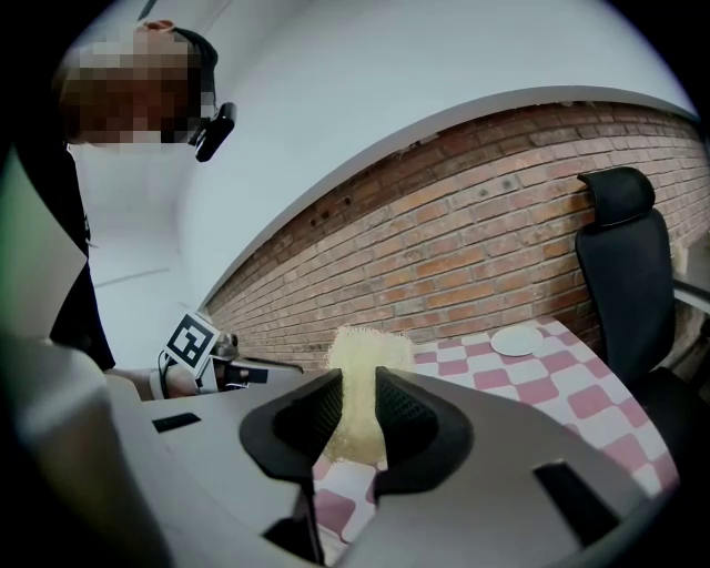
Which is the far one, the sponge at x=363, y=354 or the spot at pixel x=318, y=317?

spot at pixel x=318, y=317

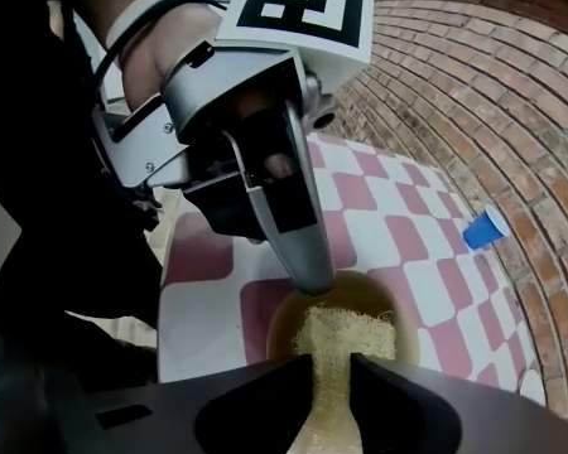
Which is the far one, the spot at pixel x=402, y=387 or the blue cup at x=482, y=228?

blue cup at x=482, y=228

